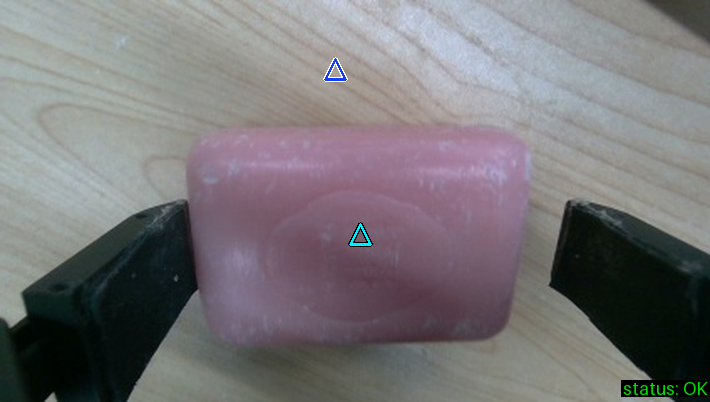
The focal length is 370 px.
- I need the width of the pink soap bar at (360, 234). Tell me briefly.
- The breadth of the pink soap bar at (360, 234) is about 4.5 centimetres.
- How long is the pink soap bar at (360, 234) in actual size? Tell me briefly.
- Taking its longest dimension, the pink soap bar at (360, 234) measures about 6.6 centimetres.
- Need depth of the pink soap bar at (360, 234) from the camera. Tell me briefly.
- In camera coordinates, the pink soap bar at (360, 234) has a depth of 7.1 centimetres.
